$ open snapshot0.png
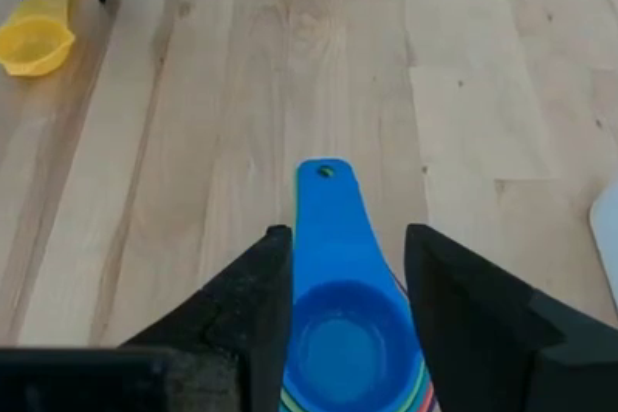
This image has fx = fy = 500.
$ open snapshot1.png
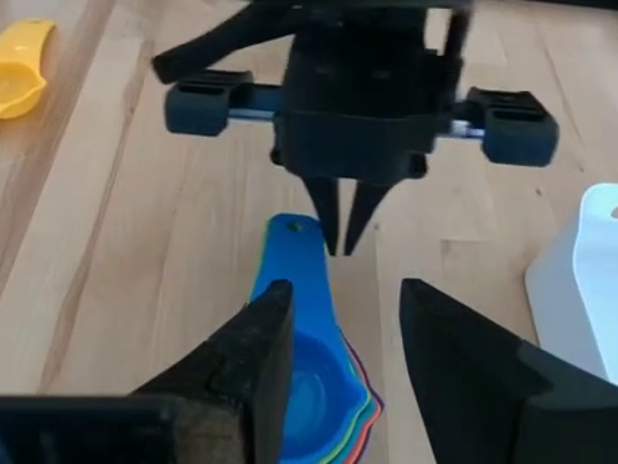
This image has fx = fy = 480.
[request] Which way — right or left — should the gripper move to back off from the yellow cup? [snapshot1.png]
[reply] Right.
